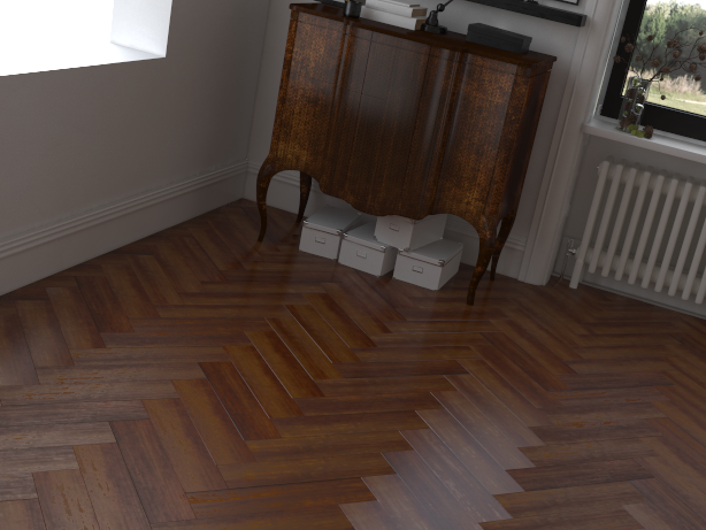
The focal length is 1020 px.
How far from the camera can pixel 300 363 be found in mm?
4019

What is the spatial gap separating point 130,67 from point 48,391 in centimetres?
168

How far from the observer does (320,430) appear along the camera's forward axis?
11.6 ft

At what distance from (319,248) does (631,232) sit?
5.43ft

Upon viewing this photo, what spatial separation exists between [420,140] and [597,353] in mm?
1293

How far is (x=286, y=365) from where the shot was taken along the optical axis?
398 cm

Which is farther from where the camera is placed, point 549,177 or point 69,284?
point 549,177

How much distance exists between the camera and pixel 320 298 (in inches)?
185

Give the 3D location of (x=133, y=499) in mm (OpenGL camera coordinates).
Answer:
(-626, -674, -2976)

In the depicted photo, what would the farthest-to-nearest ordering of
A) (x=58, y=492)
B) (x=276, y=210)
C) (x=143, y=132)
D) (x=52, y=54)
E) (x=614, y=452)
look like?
(x=276, y=210) > (x=143, y=132) > (x=52, y=54) > (x=614, y=452) > (x=58, y=492)

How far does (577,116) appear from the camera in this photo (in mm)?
5143

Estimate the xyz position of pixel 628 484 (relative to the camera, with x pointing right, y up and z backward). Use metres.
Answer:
(0.97, -0.78, -3.54)

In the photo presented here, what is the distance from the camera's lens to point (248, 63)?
5.61 m

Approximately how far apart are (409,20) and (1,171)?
2.03m

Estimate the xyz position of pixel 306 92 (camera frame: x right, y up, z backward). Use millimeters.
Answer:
(-223, 836, -4987)

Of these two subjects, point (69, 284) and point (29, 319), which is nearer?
point (29, 319)

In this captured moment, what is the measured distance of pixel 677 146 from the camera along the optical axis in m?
5.04

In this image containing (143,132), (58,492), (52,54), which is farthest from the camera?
(143,132)

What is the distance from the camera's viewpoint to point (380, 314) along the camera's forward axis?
4.65 meters

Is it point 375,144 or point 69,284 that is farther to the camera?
point 375,144

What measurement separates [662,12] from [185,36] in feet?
7.88

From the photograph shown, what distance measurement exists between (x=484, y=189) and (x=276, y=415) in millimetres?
1727

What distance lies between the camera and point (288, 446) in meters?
3.40
